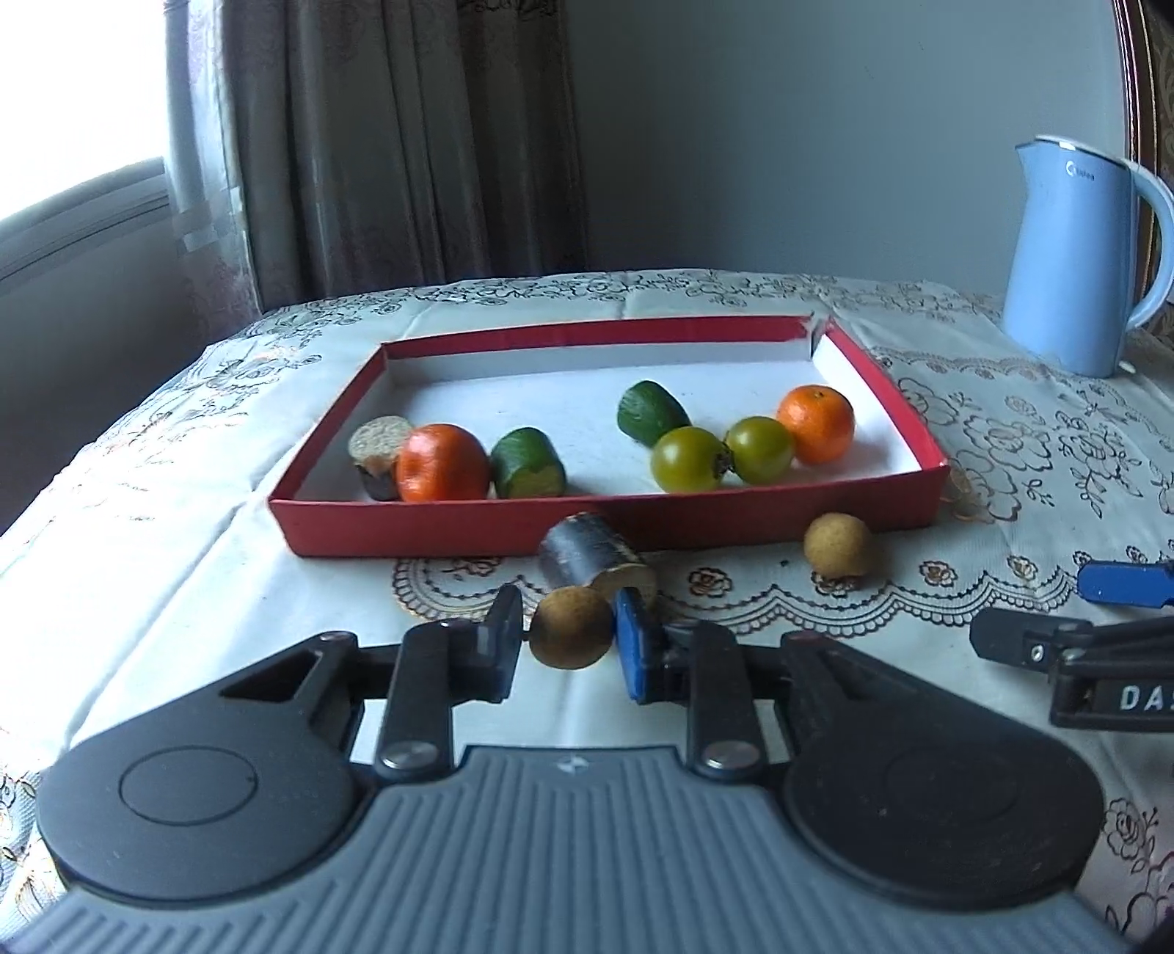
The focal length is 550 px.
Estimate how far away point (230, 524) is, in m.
0.26
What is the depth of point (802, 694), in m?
0.08
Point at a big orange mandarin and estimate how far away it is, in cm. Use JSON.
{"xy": [817, 415], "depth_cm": 25.2}
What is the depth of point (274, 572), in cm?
23.0
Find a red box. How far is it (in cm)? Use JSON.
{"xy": [560, 379], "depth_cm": 36.4}
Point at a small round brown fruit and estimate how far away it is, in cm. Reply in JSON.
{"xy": [572, 624], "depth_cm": 13.2}
